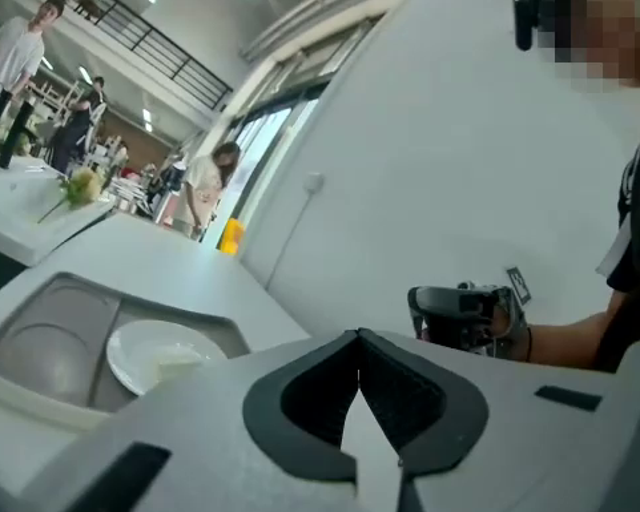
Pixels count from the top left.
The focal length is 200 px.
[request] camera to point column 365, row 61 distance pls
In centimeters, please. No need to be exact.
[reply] 99 cm
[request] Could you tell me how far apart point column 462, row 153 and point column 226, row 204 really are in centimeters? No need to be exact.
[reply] 231 cm
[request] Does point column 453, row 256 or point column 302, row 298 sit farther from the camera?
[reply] point column 302, row 298
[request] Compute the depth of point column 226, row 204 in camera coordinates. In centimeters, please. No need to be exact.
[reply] 221 cm
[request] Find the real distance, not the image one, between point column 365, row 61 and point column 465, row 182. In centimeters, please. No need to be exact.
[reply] 123 cm
